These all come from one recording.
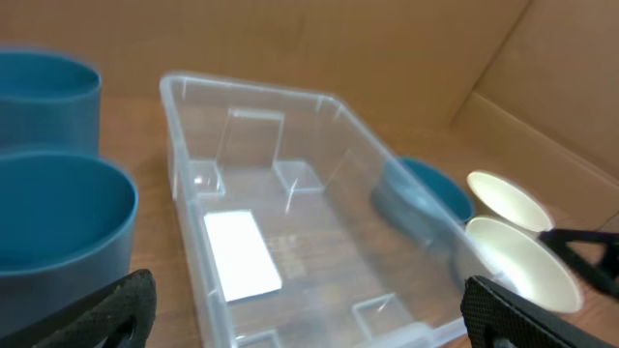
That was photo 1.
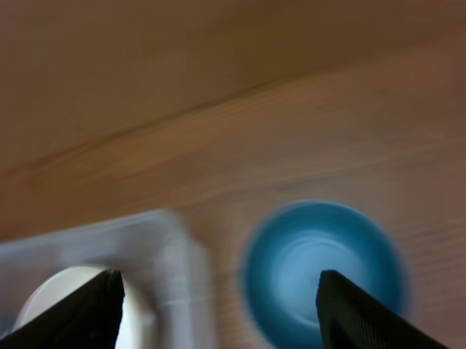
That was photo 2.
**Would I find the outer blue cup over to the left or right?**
right

